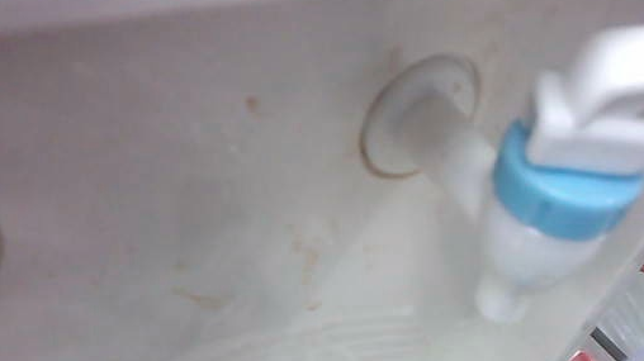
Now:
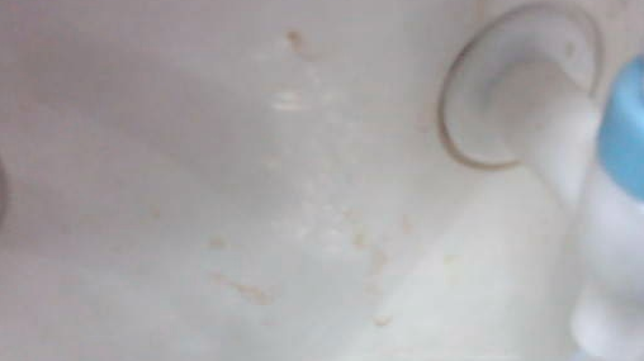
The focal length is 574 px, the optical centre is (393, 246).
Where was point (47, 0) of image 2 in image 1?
[49, 94]
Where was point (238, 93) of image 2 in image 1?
[204, 147]
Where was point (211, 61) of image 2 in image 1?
[183, 126]
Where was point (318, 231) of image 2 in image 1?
[264, 243]
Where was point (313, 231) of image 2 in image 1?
[259, 244]
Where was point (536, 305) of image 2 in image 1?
[432, 274]
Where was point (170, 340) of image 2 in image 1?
[133, 350]
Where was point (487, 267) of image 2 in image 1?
[395, 251]
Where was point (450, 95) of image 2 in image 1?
[369, 129]
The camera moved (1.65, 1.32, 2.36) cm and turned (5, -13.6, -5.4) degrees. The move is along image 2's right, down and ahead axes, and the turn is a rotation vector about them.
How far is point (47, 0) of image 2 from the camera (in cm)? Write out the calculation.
Same point in image 1: (49, 94)
Lens distortion: small
Without the rotation = (49, 94) rotated by (-5, 13.6, 5.4) degrees = (230, 137)
Disparity in x = 230 − 47 = 183 px
Pixels from centre = 230 − 393 = -163 px
Depth = (focal length × move right − pixels from centre × move ahead) / disparity = (574 × 1.65 − (-163) × 2.36) / 183 = (947.1 − (-384.68)) / 183 = 1331.78 / 183 = 7.3 cm
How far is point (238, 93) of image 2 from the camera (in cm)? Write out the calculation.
Same point in image 1: (204, 147)
Lens distortion: small
Without the rotation = (204, 147) rotated by (-5, 13.6, 5.4) degrees = (355, 191)
Disparity in x = 355 − 238 = 117 px
Pixels from centre = 355 − 393 = -38 px
Depth = (focal length × move right − pixels from centre × move ahead) / disparity = (574 × 1.65 − (-38) × 2.36) / 117 = (947.1 − (-89.68)) / 117 = 1036.78 / 117 = 8.9 cm
